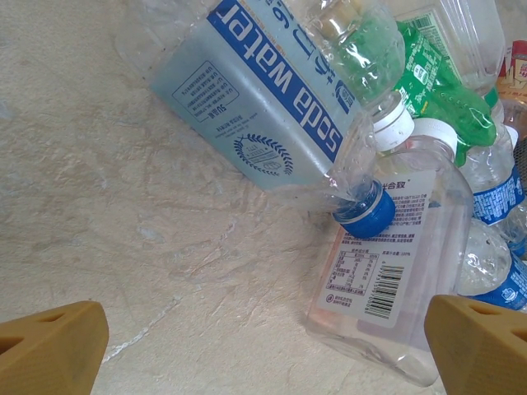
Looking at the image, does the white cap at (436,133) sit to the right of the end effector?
yes
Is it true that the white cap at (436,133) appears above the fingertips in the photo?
yes
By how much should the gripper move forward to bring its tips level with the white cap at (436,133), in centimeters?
about 13.3 centimeters
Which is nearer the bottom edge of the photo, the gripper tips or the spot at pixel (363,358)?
the spot at pixel (363,358)
